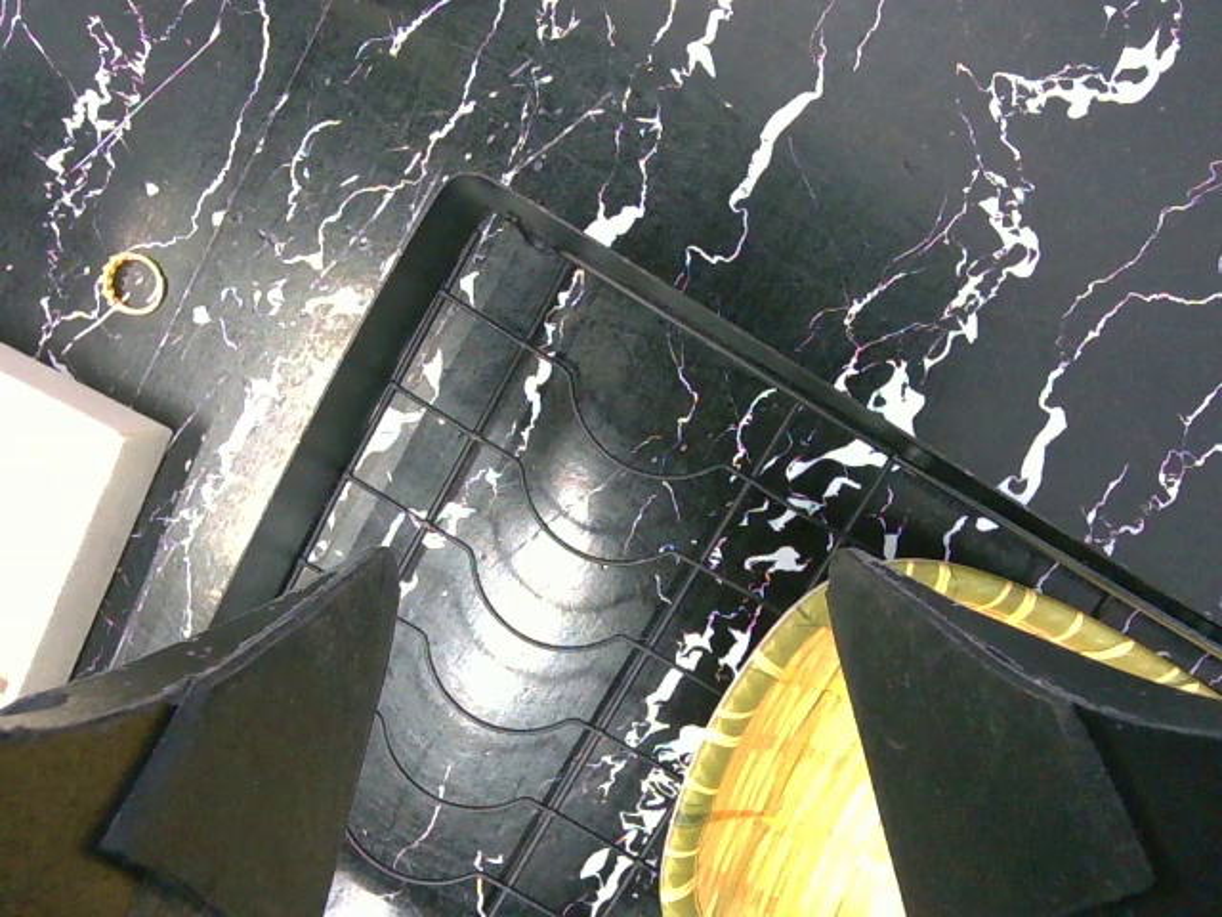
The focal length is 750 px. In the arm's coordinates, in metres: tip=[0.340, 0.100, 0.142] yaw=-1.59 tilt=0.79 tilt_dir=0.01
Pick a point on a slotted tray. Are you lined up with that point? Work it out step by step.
Slotted tray: pixel (604, 486)
Spot straight below the gripper: (625, 490)
Offset right in the picture ~ -0.007 m
Offset up in the picture ~ 0.002 m
Picture right, in the arm's axes = (cos(yaw), sin(yaw)) = (cos(-1.59), sin(-1.59)) = (-0.019, -1.000)
Picture up, in the arm's axes = (-sin(yaw), cos(yaw)) = (1.000, -0.019)
Move = offset right * picture right + offset up * picture up = -0.007 * (-0.019, -1.000) + 0.002 * (1.000, -0.019) = (0.002, 0.007) m
New position = tip + move = (0.340, 0.100) + (0.002, 0.007) = (0.342, 0.107) m
Distance to move = sqrt(0.002**2 + 0.007**2) = 0.007 m
Lined up (within 0.02 m)? 0.007 < 0.02, so yes
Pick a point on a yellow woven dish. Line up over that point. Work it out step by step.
Yellow woven dish: pixel (774, 835)
Spot straight below the gripper: (625, 490)
Offset right in the picture ~ 0.051 m
Offset up in the picture ~ -0.116 m
Picture right, in the arm's axes = (cos(yaw), sin(yaw)) = (cos(-1.59), sin(-1.59)) = (-0.019, -1.000)
Picture up, in the arm's axes = (-sin(yaw), cos(yaw)) = (1.000, -0.019)
Move = offset right * picture right + offset up * picture up = 0.051 * (-0.019, -1.000) + (-0.116) * (1.000, -0.019) = (-0.117, -0.049) m
New position = tip + move = (0.340, 0.100) + (-0.117, -0.049) = (0.223, 0.051) m
Distance to move = sqrt((-0.117)**2 + (-0.049)**2) = 0.127 m
Lined up already (within 0.02 m)? 0.127 >= 0.02, so no
